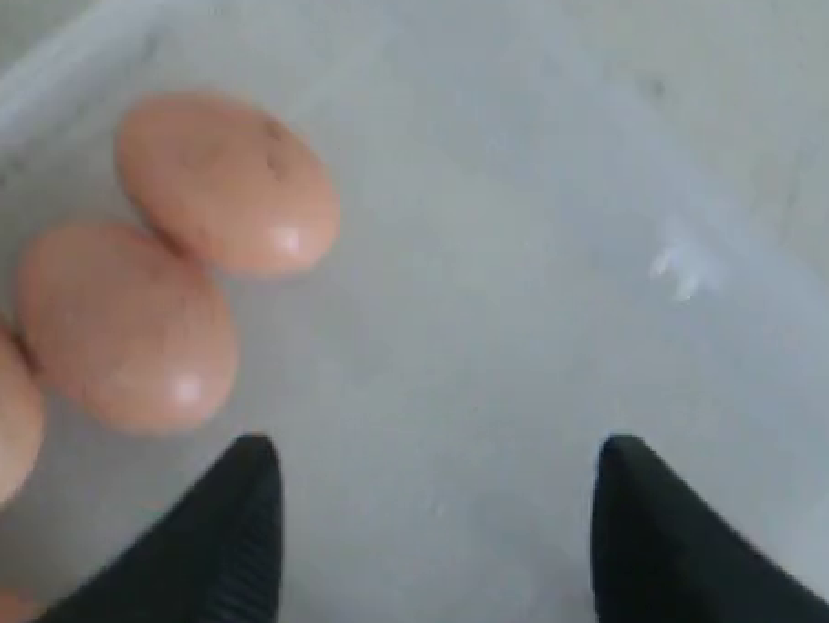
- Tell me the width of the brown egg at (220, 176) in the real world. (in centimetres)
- 5.6 centimetres or so.
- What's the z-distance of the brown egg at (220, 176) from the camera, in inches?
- The depth is 8.2 inches.
